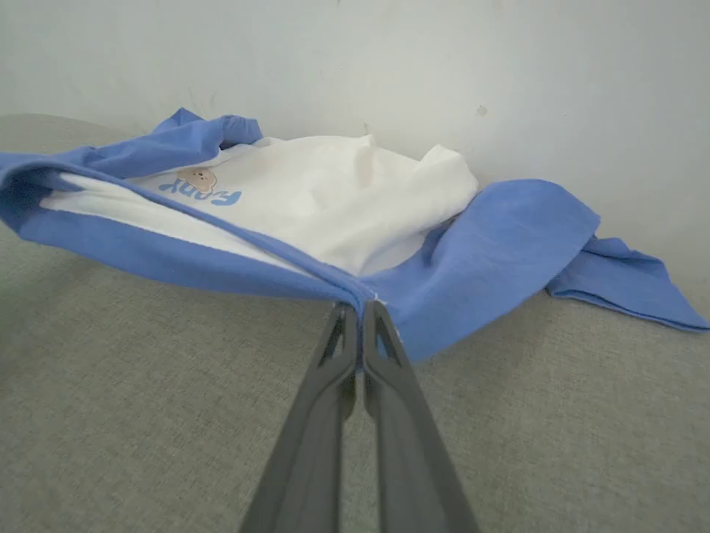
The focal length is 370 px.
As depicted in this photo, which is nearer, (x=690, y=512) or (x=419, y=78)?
(x=690, y=512)

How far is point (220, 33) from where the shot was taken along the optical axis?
0.41 m

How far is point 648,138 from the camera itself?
31.6 cm

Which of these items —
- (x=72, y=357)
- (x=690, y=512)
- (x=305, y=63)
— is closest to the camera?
(x=690, y=512)

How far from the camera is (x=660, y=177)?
0.33 m

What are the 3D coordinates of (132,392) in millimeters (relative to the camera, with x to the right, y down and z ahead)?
(-124, 70, 203)

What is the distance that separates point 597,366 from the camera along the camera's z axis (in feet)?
0.70

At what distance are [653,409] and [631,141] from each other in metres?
0.25

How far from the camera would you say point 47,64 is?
21.48 inches

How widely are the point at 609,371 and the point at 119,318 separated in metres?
0.31

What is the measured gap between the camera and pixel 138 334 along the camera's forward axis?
0.23 m

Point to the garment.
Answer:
(335, 193)

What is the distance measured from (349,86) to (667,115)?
11.75 inches

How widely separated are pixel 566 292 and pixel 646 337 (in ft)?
0.18

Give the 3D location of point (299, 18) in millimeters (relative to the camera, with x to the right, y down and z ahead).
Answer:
(-57, -250, 363)

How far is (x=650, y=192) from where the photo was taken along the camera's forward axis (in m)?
0.35

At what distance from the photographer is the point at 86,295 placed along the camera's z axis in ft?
0.83

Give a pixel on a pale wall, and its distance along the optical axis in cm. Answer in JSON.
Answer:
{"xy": [557, 89], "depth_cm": 31.9}

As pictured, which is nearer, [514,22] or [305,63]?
[514,22]
